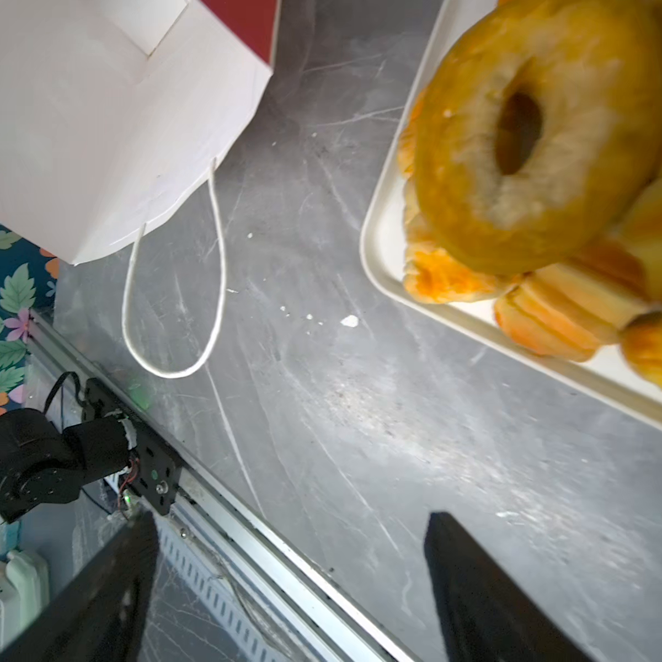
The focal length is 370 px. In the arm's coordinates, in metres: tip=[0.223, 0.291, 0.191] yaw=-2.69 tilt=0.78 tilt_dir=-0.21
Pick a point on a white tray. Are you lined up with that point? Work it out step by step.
White tray: at (603, 378)
Where the gripper would land, going straight down: (458, 399)
Error right in the picture ~ 0.070 m
Error up in the picture ~ 0.019 m
Picture right, in the arm's axes = (cos(yaw), sin(yaw)) = (cos(-2.69), sin(-2.69)) = (-0.900, -0.436)
Picture up, in the arm's axes = (-sin(yaw), cos(yaw)) = (0.436, -0.900)
Move = error right * picture right + error up * picture up = 0.070 * (-0.900, -0.436) + 0.019 * (0.436, -0.900) = (-0.055, -0.048) m
Goal = tip + move = (0.223, 0.291) + (-0.055, -0.048) = (0.168, 0.243) m
Distance to move = sqrt((-0.055)**2 + (-0.048)**2) = 0.073 m
Lined up (within 0.02 m)? 0.073 >= 0.02, so no
